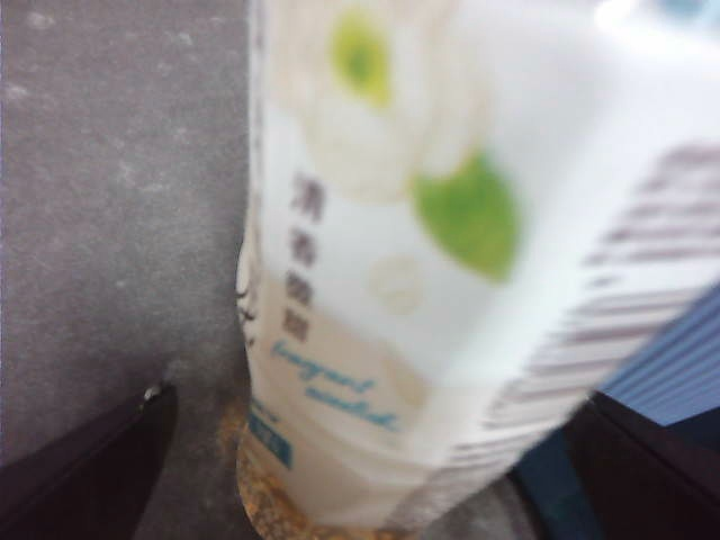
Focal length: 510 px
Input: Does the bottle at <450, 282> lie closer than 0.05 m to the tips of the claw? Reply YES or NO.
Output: NO
